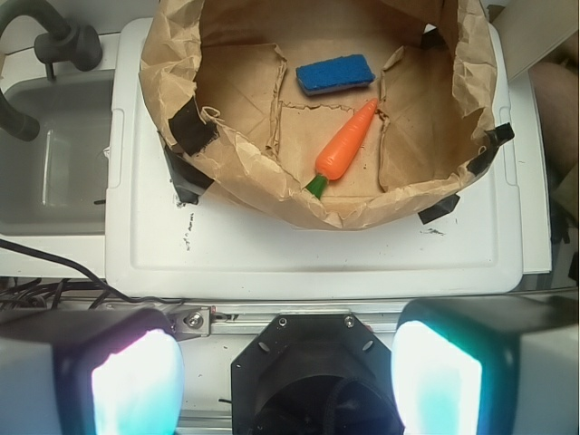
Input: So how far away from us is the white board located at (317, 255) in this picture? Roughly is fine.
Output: 29 centimetres
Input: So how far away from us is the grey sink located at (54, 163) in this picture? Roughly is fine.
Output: 37 centimetres
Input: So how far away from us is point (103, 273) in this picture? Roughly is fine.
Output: 30 centimetres
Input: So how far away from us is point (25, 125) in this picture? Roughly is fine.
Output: 25 centimetres
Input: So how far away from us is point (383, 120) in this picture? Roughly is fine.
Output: 29 centimetres
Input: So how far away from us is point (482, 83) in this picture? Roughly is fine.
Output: 19 centimetres
